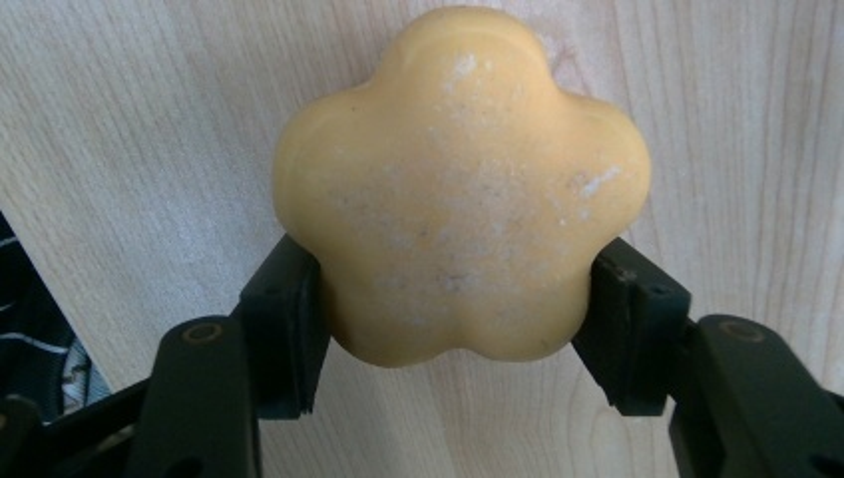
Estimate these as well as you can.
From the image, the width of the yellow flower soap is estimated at 5.7 centimeters.
